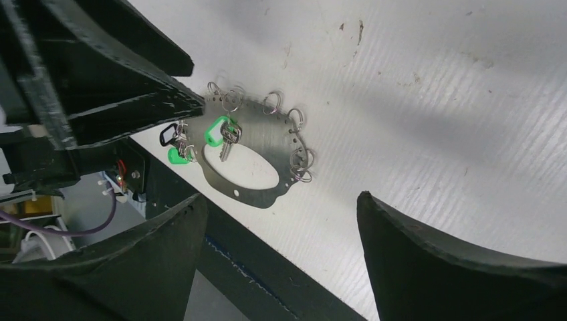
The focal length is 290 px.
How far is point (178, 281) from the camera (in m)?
0.106
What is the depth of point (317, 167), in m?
0.268
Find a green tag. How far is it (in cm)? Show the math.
Position in the image: (213, 137)
Edge pixels: (211, 146), (218, 118)
Apparent size = √((218 − 211)² + (146 − 118)²) = 29 px
Actual size ≈ 3.4 cm
Depth = focal length × actual size / apparent size = 290 × 3.4 / 29 = 34.0 cm
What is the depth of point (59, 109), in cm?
14.2
